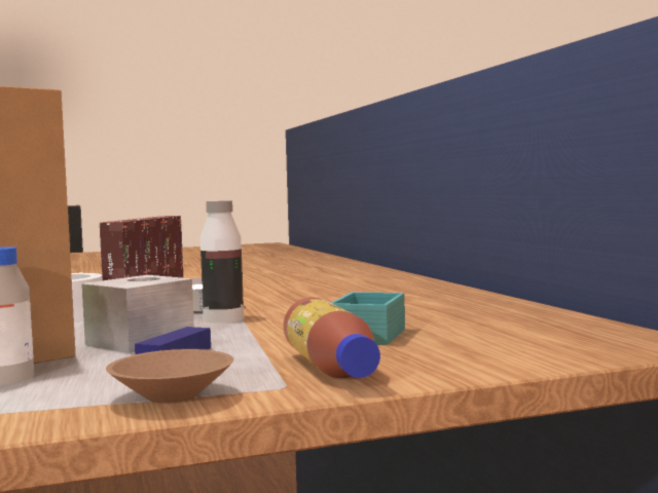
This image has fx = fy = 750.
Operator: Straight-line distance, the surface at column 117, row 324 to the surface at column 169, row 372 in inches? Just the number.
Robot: 6
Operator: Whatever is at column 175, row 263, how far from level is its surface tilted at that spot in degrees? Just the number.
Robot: 90
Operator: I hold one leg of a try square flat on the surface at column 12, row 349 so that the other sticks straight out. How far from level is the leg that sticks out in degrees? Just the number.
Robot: 0
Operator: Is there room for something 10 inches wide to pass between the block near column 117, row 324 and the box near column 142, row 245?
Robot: No
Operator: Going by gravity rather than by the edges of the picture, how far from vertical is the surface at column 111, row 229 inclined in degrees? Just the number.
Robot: 0
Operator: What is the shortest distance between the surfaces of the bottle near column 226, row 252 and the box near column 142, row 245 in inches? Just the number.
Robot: 5
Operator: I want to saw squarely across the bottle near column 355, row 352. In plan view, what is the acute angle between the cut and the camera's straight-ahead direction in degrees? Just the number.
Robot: 73
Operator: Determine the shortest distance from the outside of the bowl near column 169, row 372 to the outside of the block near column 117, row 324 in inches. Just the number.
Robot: 5
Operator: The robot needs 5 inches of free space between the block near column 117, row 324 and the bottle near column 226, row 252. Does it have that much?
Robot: No
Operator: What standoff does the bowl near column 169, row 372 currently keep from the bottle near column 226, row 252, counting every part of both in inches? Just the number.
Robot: 10
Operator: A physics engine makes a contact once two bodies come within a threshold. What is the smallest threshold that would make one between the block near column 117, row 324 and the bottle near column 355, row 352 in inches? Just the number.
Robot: 5
